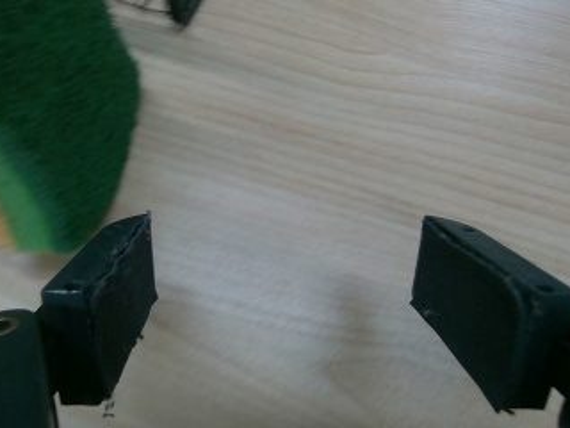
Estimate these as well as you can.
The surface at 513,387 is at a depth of 7.0 centimeters.
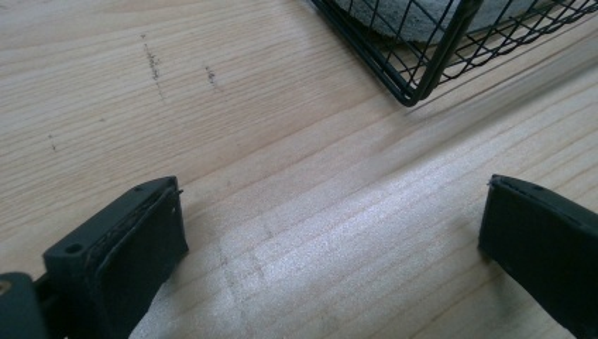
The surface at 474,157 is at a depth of 11.1 centimeters.
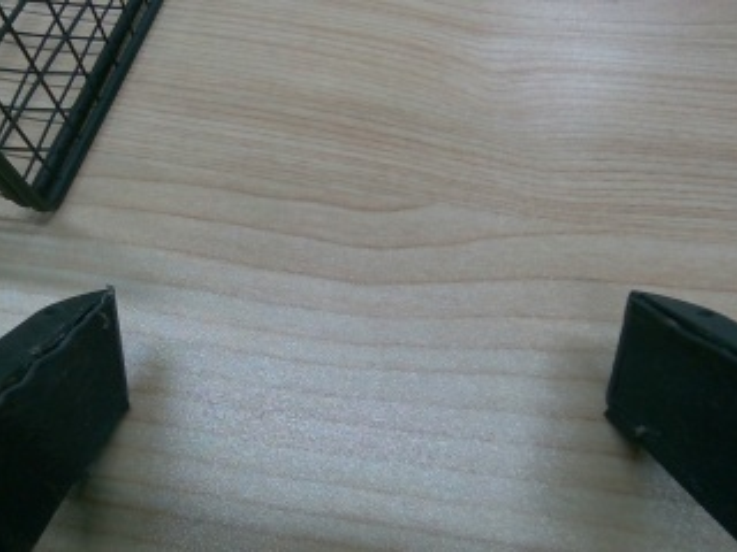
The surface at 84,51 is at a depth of 13.0 centimeters.
